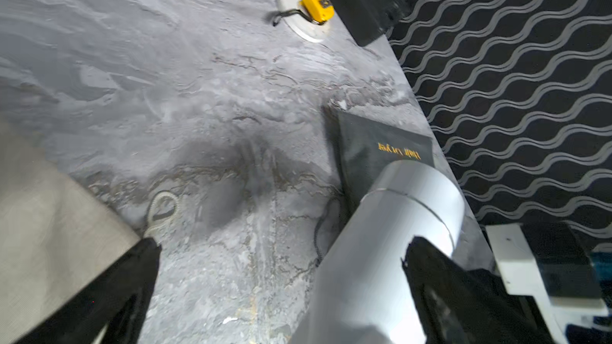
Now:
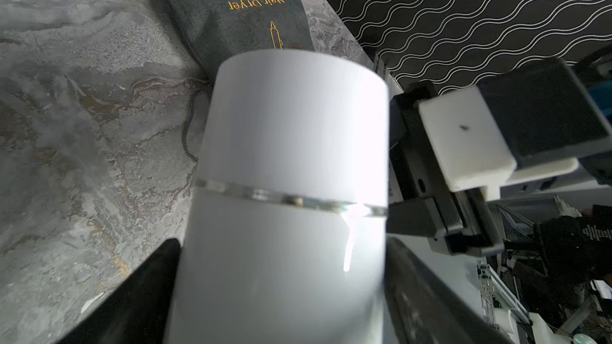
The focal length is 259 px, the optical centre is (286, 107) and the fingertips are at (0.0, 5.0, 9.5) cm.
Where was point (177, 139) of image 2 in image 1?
[312, 228]
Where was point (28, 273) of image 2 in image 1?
[213, 268]
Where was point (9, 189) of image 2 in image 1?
[226, 206]
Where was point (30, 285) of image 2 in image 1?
[210, 277]
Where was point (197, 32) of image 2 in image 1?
[351, 156]
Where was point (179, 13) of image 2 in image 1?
[343, 138]
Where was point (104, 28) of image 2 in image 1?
[297, 130]
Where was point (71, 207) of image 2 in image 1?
[245, 238]
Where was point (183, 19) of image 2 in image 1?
[344, 143]
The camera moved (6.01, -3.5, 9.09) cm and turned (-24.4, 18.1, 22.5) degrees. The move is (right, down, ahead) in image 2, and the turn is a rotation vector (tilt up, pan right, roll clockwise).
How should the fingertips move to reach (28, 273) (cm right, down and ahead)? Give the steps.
In image 1: (213, 268)
Lens distortion: small
Corrected for the turn = (213, 268) rotated by (24.4, -18.1, -22.5) degrees = (182, 180)
Disparity in x = 182 - 28 = 154 px
Pixels from centre = 182 - 286 = -104 px
Depth = (focal length * move right - pixels from centre * move ahead) / disparity = (259 * 6.01 - (-104) * 9.09) / 154 = (1556.59 - (-945.36)) / 154 = 2501.95 / 154 = 16.2 cm
Right of the camera ≈ -16.1 cm
Down from the camera ≈ 9.8 cm
From the fingertips = (right, down, depth) - fingertips = (-16.1, 9.8, 16.2) - (0.0, 5.0, 9.5) = (-16.1, 4.8, 6.7) cm
Between the fingers? no
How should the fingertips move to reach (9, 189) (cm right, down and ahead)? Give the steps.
In image 1: (226, 206)
Lens distortion: small
Corrected for the turn = (226, 206) rotated by (24.4, -18.1, -22.5) degrees = (165, 129)
Disparity in x = 165 - 9 = 156 px
Pixels from centre = 165 - 286 = -121 px
Depth = (focal length * move right - pixels from centre * move ahead) / disparity = (259 * 6.01 - (-121) * 9.09) / 156 = (1556.59 - (-1099.89)) / 156 = 2656.48 / 156 = 17.0 cm
Right of the camera ≈ -18.2 cm
Down from the camera ≈ 5.1 cm
From the fingertips = (right, down, depth) - fingertips = (-18.2, 5.1, 17.0) - (0.0, 5.0, 9.5) = (-18.2, 0.1, 7.5) cm
Between the fingers? no
